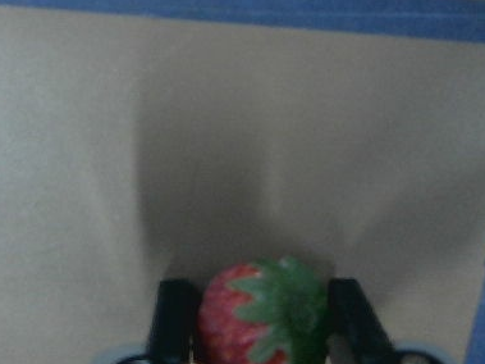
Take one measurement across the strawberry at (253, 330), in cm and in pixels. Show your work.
True size ≈ 2.9 cm
Opposite edges: (198, 330), (326, 330)
Apparent size = 326 - 198 = 128 px
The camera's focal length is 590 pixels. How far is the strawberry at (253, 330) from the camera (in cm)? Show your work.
Depth = focal length · true size / apparent size = 590 · 2.9 / 128 = 13.4 cm
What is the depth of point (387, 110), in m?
0.141
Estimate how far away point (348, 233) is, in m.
0.150
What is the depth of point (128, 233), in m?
0.146
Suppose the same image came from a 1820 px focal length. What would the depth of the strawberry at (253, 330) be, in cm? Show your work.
Depth = focal length · true size / apparent size = 1820 · 2.9 / 128 = 41.2 cm
